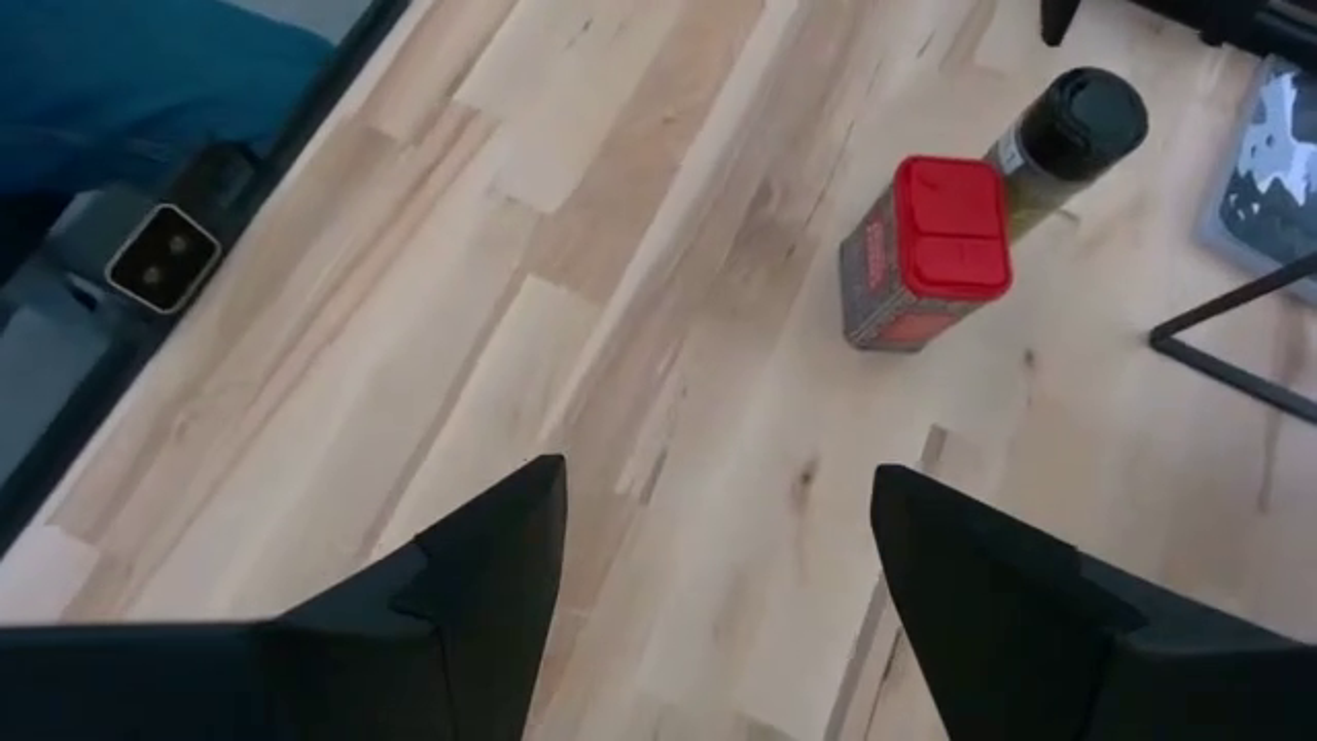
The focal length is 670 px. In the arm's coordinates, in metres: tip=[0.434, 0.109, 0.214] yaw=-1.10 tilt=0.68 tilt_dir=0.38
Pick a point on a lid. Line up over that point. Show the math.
Lid: at (949, 188)
Going straight down, the gripper lands at: (649, 559)
Offset right in the image ≈ 0.122 m
Offset up in the image ≈ 0.151 m
Image right, in the arm's axes = (cos(yaw), sin(yaw)) = (cos(-1.10), sin(-1.10)) = (0.454, -0.891)
Image up, in the arm's axes = (-sin(yaw), cos(yaw)) = (0.891, 0.454)
Move = offset right × image right + offset up × image up = 0.122 × (0.454, -0.891) + 0.151 × (0.891, 0.454) = (0.190, -0.040) m
Target = tip + move = (0.434, 0.109) + (0.190, -0.040) = (0.624, 0.069) m
Distance to move = √(0.190² + (-0.040)²) = 0.194 m
Lined up already (within 0.02 m)? 0.194 ≥ 0.02, so no
